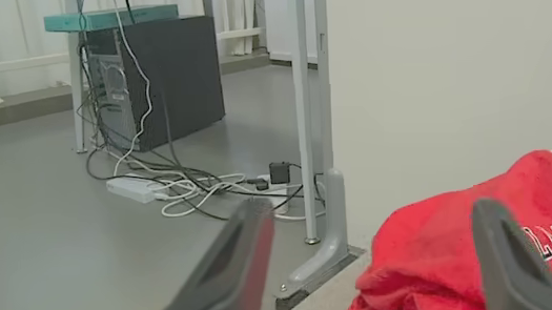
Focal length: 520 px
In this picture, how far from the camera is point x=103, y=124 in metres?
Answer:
2.08 m
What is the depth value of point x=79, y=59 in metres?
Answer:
2.00 m
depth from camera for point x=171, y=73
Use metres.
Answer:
2.06 m
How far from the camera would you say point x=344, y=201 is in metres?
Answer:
1.05 m
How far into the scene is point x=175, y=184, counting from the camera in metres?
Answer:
1.70 m
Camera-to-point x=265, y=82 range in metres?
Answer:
3.15 m
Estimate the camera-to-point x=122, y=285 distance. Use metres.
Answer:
1.22 m
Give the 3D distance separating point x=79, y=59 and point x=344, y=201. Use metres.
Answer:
1.33 m
